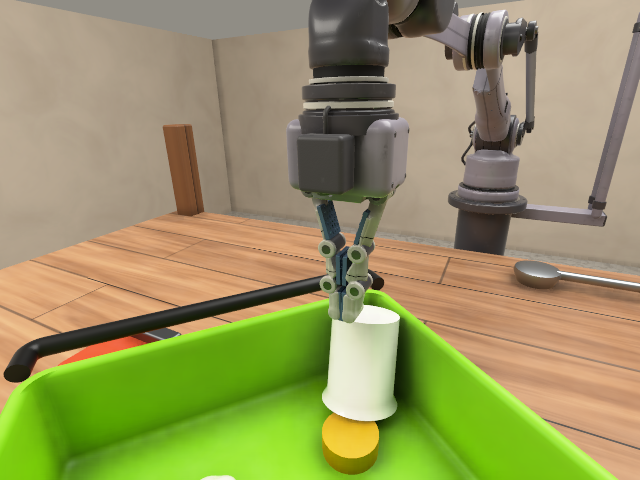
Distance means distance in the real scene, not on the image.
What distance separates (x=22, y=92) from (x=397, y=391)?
2.749 meters

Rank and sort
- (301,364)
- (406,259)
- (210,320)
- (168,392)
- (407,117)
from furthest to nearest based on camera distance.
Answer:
(407,117) > (406,259) > (210,320) > (301,364) > (168,392)

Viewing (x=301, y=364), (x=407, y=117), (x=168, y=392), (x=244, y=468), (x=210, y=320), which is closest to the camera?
(x=244, y=468)

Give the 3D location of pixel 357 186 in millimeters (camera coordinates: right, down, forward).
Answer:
(25, -35, 234)

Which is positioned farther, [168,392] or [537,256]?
[537,256]

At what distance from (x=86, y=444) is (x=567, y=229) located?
3033 millimetres

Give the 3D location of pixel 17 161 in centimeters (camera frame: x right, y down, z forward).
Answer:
(-183.5, -47.6, 213.9)

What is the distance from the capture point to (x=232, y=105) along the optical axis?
3511mm

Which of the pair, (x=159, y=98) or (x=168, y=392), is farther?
(x=159, y=98)

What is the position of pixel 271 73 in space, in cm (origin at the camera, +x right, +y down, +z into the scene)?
(-44.1, -151.5, 320.9)

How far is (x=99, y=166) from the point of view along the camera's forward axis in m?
2.582

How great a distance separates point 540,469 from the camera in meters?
0.237

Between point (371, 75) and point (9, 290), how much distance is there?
777 mm

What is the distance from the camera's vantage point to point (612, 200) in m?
2.396

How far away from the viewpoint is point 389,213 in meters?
3.147

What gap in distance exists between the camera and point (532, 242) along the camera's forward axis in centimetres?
270.4

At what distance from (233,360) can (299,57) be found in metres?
3.177

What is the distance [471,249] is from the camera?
32.73 inches

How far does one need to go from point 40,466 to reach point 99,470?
0.053 m

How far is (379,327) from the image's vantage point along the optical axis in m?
0.328

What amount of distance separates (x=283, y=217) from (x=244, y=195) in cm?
52.1

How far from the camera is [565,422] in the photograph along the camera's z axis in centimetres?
36.5

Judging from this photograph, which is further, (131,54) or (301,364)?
(131,54)
